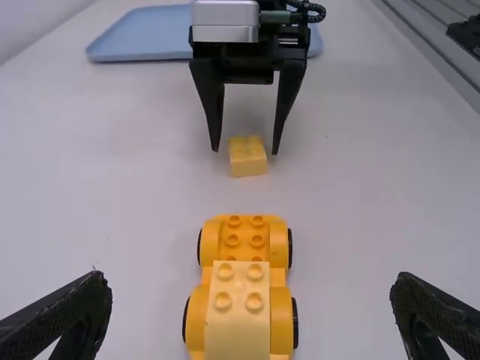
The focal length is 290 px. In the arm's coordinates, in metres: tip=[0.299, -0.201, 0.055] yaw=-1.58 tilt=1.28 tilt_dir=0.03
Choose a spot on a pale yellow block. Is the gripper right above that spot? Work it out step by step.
Pale yellow block: at (238, 307)
Where the gripper would land: (261, 351)
Gap right in the picture ≈ -0.010 m
Gap up in the picture ≈ 0.018 m
Picture right, in the arm's axes = (cos(yaw), sin(yaw)) = (cos(-1.58), sin(-1.58)) = (-0.009, -1.000)
Picture up, in the arm's axes = (-sin(yaw), cos(yaw)) = (1.000, -0.009)
Move = gap right × picture right + gap up × picture up = -0.010 × (-0.009, -1.000) + 0.018 × (1.000, -0.009) = (0.018, 0.010) m
Target = tip + move = (0.299, -0.201) + (0.018, 0.010) = (0.317, -0.191) m
Distance to move = √(0.018² + 0.010²) = 0.021 m
Lined up (within 0.02 m)? 0.021 ≥ 0.02, so no
